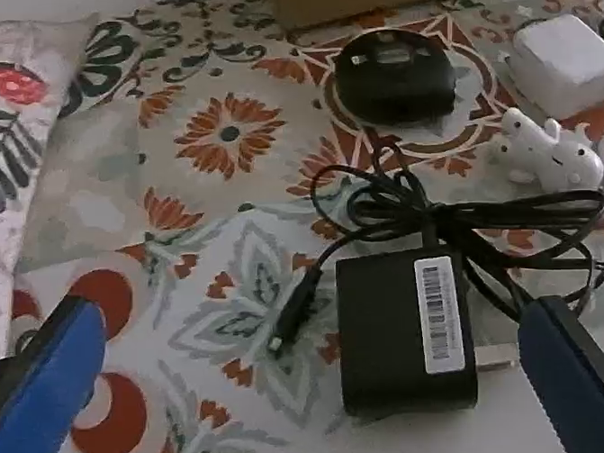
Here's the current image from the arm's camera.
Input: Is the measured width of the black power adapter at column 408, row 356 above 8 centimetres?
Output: no
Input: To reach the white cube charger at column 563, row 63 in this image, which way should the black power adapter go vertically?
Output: up
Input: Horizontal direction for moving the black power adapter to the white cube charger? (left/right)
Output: right
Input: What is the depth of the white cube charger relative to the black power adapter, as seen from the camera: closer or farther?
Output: farther
